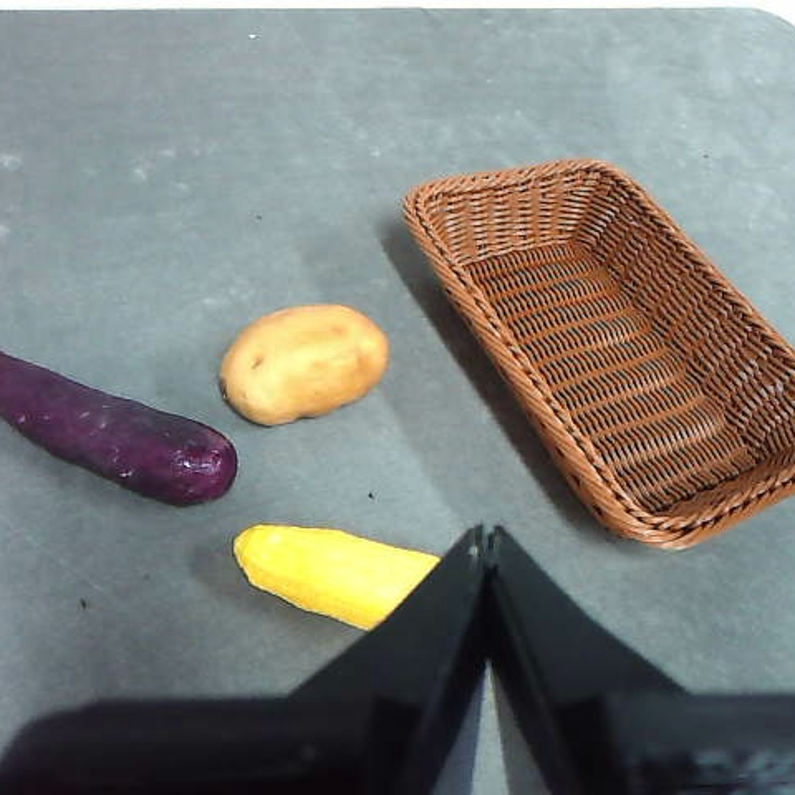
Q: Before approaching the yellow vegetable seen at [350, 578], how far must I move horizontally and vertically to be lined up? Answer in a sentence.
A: Translate 0.062 metres to the left and 0.127 metres down.
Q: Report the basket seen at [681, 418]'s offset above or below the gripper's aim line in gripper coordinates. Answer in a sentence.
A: The up/down move of the end effector in its own frame that lines it up with the basket seen at [681, 418] is 0.115 metres down.
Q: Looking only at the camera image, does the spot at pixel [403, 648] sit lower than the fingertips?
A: Yep.
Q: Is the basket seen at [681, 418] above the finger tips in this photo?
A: Yep.
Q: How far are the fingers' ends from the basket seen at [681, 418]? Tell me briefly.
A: Something like 0.389 metres.
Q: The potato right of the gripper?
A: nope
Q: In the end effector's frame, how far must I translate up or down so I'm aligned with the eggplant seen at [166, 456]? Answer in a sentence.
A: The TCP, moving up or down in the end effector's frame to center on the eggplant seen at [166, 456], needs to go 0.080 metres down.
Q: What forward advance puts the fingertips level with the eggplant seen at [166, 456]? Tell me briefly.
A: 0.214 metres along the approach axis.
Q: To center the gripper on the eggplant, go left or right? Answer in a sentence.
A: I'd say left.
